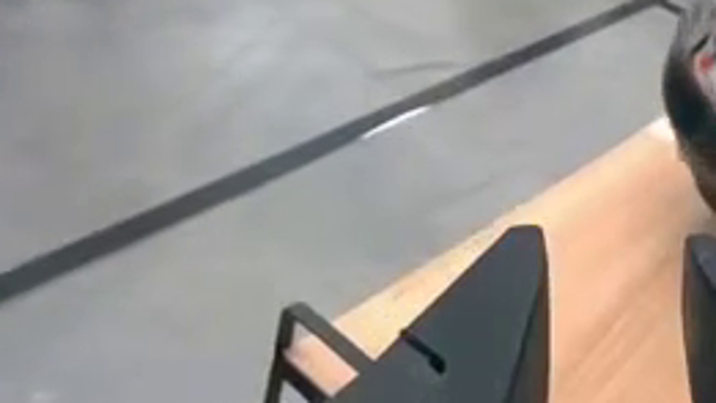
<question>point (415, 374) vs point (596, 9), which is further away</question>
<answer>point (596, 9)</answer>
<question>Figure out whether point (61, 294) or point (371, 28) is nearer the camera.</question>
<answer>point (61, 294)</answer>
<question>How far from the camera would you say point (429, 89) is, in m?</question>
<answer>2.52</answer>
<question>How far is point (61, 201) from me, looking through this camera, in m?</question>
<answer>2.07</answer>
